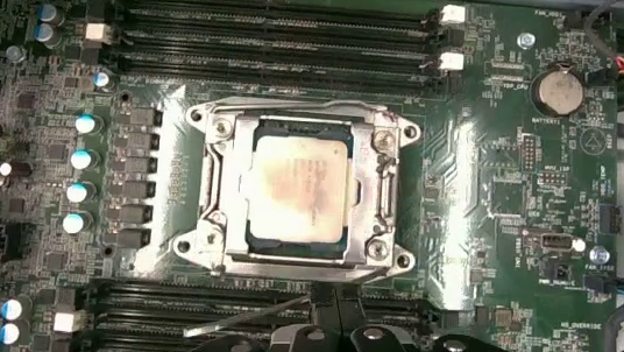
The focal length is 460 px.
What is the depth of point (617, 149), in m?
0.22
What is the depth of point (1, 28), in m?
0.20
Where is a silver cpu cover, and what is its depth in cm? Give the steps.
Location: (299, 185)
Edge pixels: (201, 184), (395, 194)
Span in pixels = √((395 - 201)² + (194 - 184)²) = 194 px
True span ≈ 8.2 cm
Distance from the camera = focal length × true span / span in pixels = 460 × 8.2 / 194 = 19.4 cm
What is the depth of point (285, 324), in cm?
18.7
